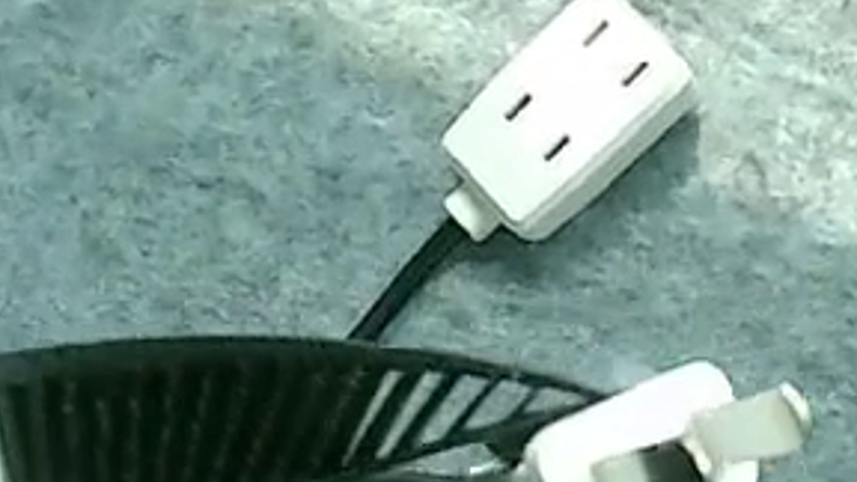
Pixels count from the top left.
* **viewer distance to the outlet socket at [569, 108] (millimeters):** 273
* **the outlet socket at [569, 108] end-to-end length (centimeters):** 6
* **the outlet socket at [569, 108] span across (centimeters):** 3
